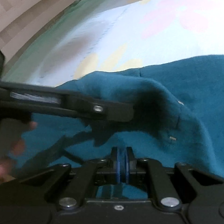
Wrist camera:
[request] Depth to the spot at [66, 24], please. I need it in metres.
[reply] 0.815 m or so.
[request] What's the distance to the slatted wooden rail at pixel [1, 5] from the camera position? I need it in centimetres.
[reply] Depth: 64.3 cm.
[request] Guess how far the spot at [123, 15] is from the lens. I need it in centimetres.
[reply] It's about 52.7 cm away.
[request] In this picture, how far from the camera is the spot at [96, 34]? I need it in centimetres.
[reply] I'd estimate 53.6 cm.
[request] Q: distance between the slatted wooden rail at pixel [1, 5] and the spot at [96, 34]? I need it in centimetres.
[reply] roughly 61.4 cm
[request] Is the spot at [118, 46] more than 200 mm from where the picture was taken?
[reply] yep
